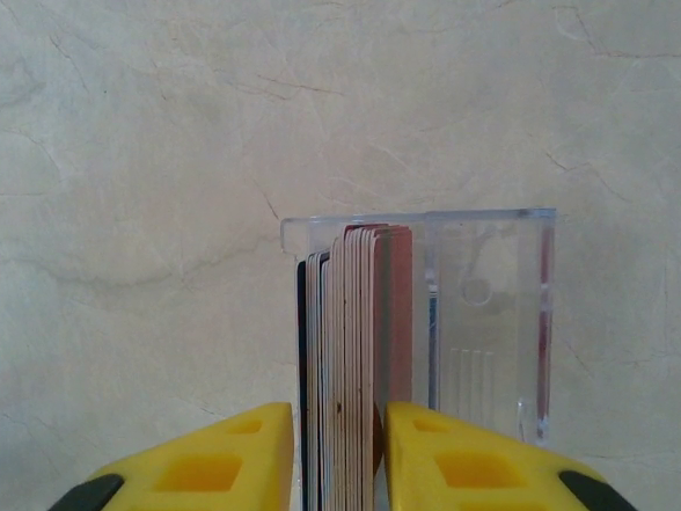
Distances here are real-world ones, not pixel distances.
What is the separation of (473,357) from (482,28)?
12.6 cm

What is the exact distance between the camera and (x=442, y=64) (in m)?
0.18

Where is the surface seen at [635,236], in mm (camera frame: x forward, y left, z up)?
(157, -101, 6)

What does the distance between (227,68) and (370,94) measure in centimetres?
7.7

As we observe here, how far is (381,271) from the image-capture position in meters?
0.09

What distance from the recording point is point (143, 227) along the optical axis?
25.2 cm

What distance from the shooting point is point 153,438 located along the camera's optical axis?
0.26 metres

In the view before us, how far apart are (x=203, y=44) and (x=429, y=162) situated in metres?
0.13

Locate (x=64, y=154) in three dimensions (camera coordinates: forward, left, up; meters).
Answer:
(0.276, 0.172, 0.063)

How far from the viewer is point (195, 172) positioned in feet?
0.77

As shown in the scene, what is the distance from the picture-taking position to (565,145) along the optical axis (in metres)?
0.16

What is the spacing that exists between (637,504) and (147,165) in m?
0.27

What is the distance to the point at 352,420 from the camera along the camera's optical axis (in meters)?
0.10

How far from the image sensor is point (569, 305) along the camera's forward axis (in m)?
0.17

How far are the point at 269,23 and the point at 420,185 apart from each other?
106 mm

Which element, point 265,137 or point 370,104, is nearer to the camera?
point 370,104

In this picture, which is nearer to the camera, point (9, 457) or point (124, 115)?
point (124, 115)

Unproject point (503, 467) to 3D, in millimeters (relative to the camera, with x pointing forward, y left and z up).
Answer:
(68, -24, -32)

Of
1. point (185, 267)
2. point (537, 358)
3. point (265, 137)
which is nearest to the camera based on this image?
point (537, 358)

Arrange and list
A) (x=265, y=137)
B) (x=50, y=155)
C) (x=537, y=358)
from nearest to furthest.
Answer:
(x=537, y=358), (x=265, y=137), (x=50, y=155)

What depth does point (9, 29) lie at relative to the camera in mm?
289

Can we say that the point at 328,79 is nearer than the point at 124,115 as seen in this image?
Yes
